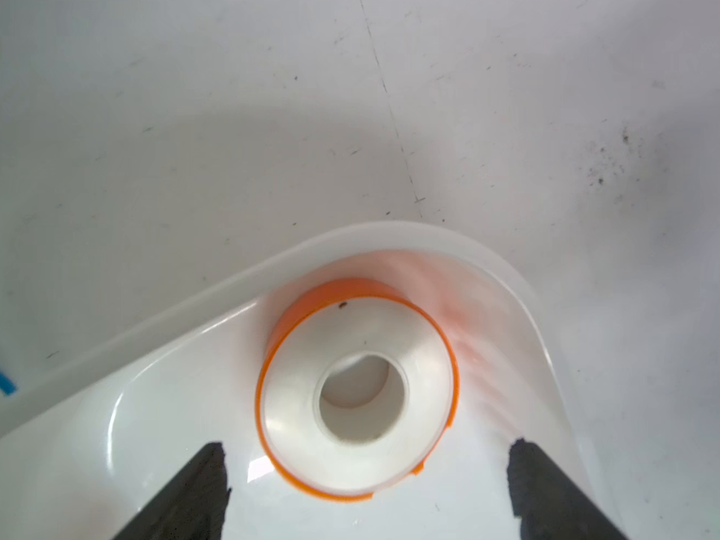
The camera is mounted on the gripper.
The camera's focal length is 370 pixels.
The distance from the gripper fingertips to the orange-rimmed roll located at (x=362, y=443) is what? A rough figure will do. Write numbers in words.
Four centimetres.

